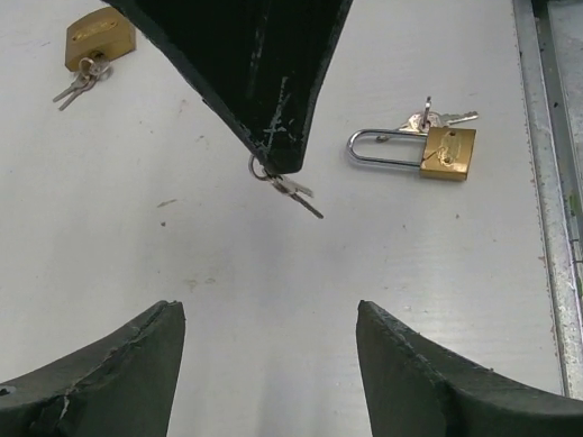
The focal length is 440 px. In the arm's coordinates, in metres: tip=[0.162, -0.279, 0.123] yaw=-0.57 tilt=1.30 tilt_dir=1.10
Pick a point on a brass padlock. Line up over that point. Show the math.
Brass padlock: at (103, 33)
Going straight down, the gripper lands at: (331, 365)
Offset right in the image ≈ -0.183 m
Offset up in the image ≈ 0.293 m
Image right, in the arm's axes = (cos(yaw), sin(yaw)) = (cos(-0.57), sin(-0.57)) = (0.842, -0.540)
Image up, in the arm's axes = (-sin(yaw), cos(yaw)) = (0.540, 0.842)
Move = offset right × image right + offset up × image up = -0.183 × (0.842, -0.540) + 0.293 × (0.540, 0.842) = (0.004, 0.346) m
New position = tip + move = (0.162, -0.279) + (0.004, 0.346) = (0.166, 0.067) m
Length of the move = √(0.004² + 0.346²) = 0.346 m
Lined up before moving (within 0.02 m)? 0.346 ≥ 0.02, so no
